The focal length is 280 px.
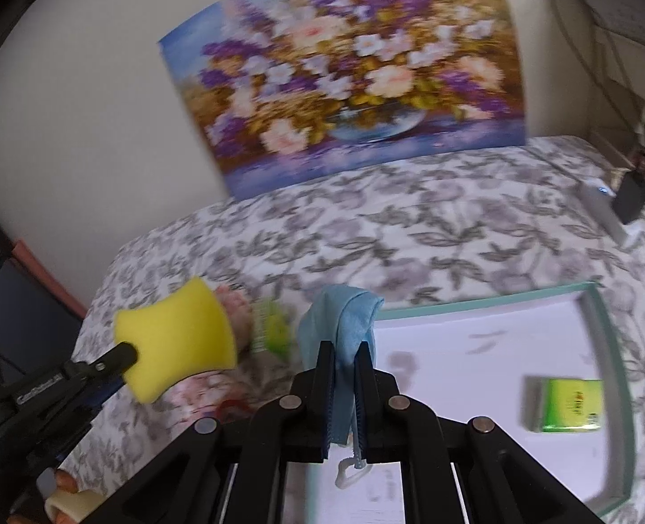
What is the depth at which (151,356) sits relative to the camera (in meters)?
0.163

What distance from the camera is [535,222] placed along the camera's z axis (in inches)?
10.80

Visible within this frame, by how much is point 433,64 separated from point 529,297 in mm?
367

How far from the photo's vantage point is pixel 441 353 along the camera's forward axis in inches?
8.96

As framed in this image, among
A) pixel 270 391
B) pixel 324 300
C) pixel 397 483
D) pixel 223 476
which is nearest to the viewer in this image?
pixel 223 476

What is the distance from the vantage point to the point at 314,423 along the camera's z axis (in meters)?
0.066

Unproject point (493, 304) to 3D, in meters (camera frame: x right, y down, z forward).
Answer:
(0.161, 0.039, 0.219)

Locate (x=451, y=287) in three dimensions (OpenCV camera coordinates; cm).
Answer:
(13.7, 2.6, 27.0)

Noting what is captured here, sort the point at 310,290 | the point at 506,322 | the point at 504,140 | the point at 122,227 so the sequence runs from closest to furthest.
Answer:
the point at 506,322 → the point at 310,290 → the point at 504,140 → the point at 122,227

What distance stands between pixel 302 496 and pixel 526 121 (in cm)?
62.8

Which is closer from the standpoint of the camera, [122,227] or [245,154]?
[245,154]

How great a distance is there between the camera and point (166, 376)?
0.165 metres

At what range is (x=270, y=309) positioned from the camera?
280 millimetres

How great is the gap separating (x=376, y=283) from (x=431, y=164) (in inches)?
9.70

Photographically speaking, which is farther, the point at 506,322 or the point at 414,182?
the point at 414,182

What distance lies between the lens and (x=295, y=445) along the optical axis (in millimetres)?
59

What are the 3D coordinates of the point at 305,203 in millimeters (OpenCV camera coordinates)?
(-30, -98, 453)

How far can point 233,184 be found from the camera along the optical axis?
0.517m

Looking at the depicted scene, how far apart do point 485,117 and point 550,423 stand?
17.93 inches

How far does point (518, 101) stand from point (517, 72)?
57mm

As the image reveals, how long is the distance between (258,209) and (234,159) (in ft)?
0.366

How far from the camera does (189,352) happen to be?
174 mm
